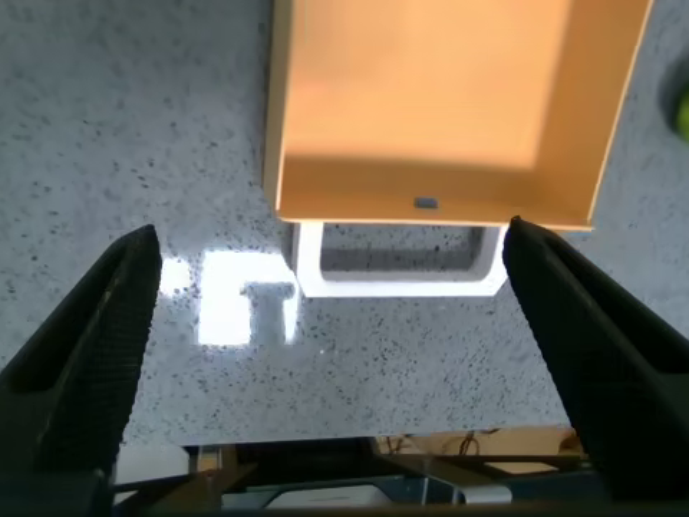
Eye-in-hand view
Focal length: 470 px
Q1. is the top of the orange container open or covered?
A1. open, with no cover

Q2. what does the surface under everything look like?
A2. it's a shiny grey countertop with dark speckles.

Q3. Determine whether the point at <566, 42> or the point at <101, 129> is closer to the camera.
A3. the point at <101, 129>

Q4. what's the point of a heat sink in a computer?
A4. it draws heat away from parts like the processor so they don't overheat.

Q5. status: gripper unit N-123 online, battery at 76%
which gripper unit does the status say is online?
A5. gripper unit N-123 is online.

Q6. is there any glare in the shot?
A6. yes, there's a bright white reflection on the surface to the left of centre.

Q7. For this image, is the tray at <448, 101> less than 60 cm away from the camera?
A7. yes

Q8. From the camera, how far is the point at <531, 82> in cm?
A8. 32.2 cm

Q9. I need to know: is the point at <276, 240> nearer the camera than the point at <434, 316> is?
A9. yes

